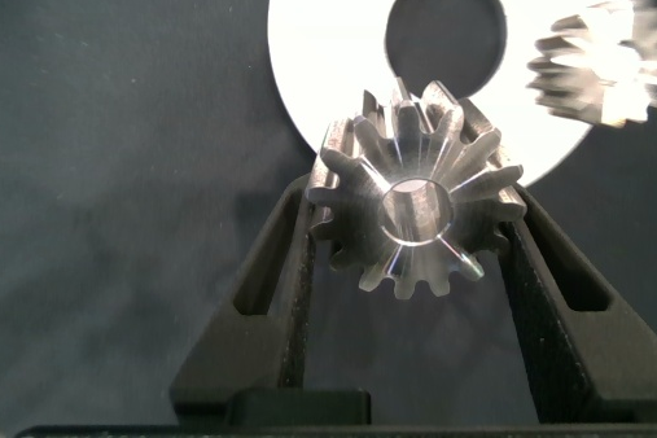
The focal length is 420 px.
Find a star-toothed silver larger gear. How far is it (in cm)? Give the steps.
Position in the image: (414, 196)
Opposite edges: (329, 129), (488, 249)
Size in the image = sqrt((488 - 329)^2 + (249 - 129)^2) = 199 px
Real size ≈ 4.7 cm
Depth = focal length * real size / size in the image = 420 * 4.7 / 199 = 9.9 cm
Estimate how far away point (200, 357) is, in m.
0.069
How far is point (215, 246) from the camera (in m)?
0.194
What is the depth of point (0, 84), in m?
0.174
